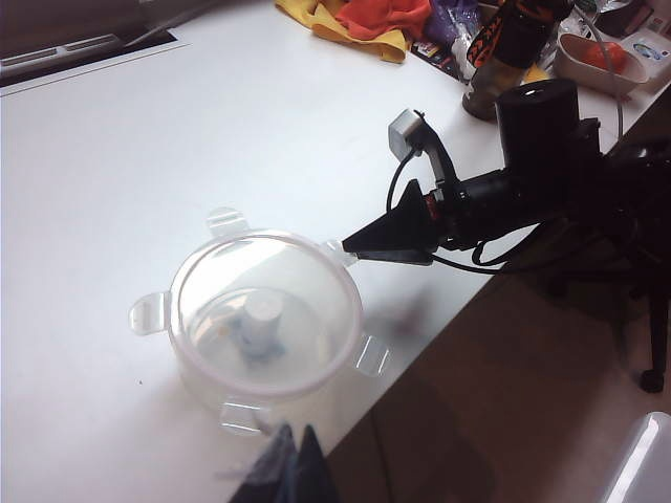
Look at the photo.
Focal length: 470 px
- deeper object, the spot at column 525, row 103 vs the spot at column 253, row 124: spot at column 253, row 124
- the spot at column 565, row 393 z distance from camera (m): 1.385
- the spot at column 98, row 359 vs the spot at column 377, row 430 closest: spot at column 98, row 359
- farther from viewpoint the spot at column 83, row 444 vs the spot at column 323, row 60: spot at column 323, row 60
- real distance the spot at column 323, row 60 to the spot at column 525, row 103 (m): 0.491
